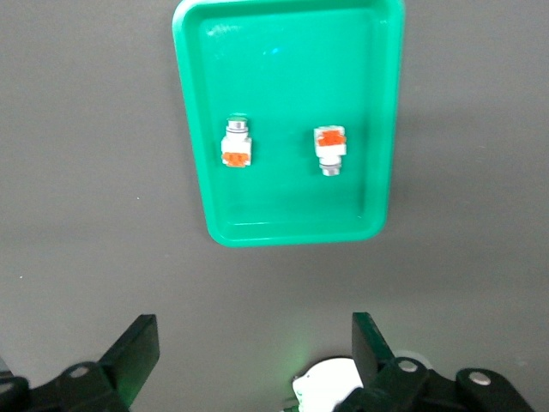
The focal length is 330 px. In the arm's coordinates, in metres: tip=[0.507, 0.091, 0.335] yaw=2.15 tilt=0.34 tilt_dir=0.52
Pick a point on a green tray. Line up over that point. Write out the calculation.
Green tray: pixel (296, 66)
Going straight down, the gripper lands at: (274, 154)
Offset right in the picture ≈ 0.030 m
Offset up in the picture ≈ 0.115 m
Picture right, in the arm's axes = (cos(yaw), sin(yaw)) = (cos(2.15), sin(2.15)) = (-0.547, 0.837)
Picture up, in the arm's axes = (-sin(yaw), cos(yaw)) = (-0.837, -0.547)
Move = offset right * picture right + offset up * picture up = 0.030 * (-0.547, 0.837) + 0.115 * (-0.837, -0.547) = (-0.113, -0.038) m
Goal = tip + move = (0.507, 0.091) + (-0.113, -0.038) = (0.394, 0.053) m
Distance to move = sqrt((-0.113)^2 + (-0.038)^2) = 0.119 m
Lined up before moving (within 0.02 m)? 0.119 >= 0.02, so no
